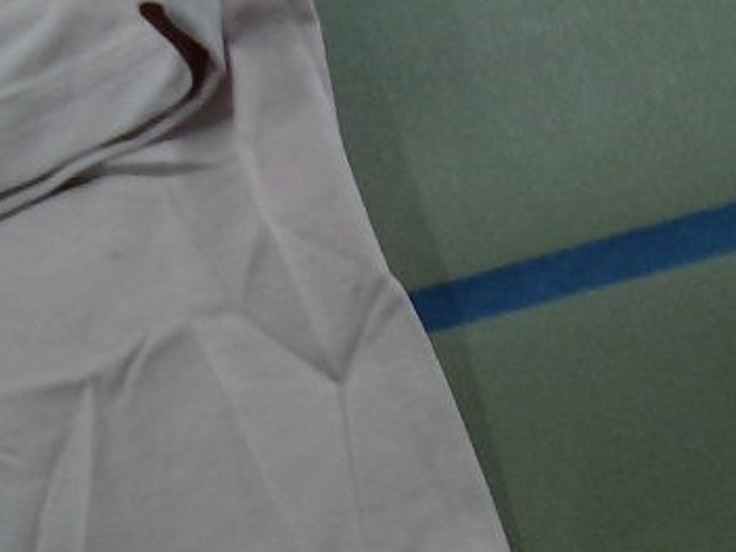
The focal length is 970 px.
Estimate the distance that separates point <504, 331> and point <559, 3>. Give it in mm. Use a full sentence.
From point <504, 331> to point <559, 3> it is 72 mm.

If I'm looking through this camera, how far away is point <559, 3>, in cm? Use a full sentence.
From the lens, point <559, 3> is about 22 cm away.

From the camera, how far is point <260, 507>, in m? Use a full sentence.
The range from the camera to point <260, 507> is 0.20 m.

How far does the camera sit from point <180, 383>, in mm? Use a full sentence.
The camera sees point <180, 383> at a depth of 212 mm.

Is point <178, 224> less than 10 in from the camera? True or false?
True

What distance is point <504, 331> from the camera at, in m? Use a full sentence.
The range from the camera to point <504, 331> is 0.21 m.

